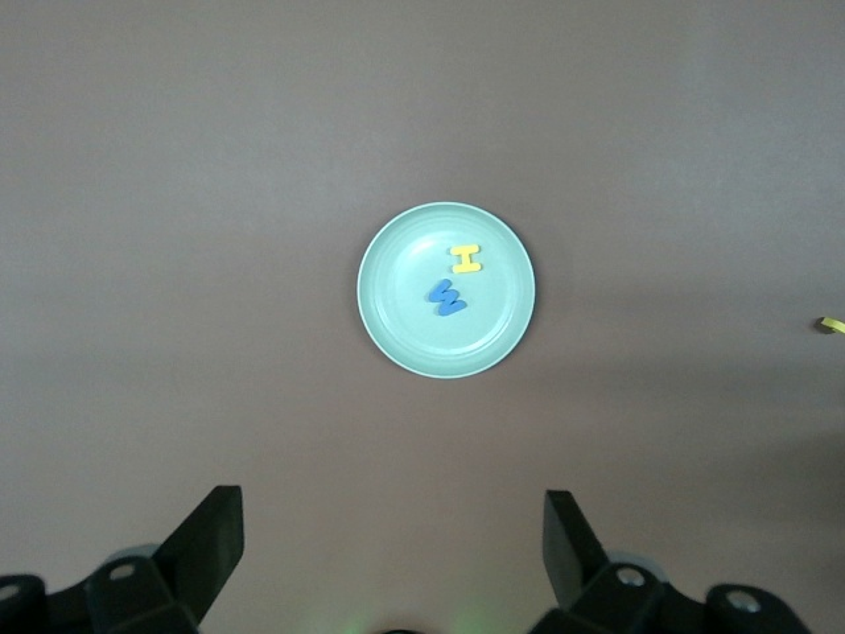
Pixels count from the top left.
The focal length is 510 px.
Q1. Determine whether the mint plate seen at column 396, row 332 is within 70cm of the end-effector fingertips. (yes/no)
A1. yes

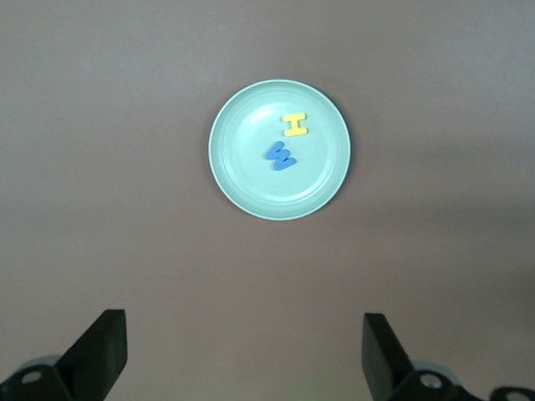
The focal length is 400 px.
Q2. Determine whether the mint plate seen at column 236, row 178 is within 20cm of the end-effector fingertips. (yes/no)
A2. no

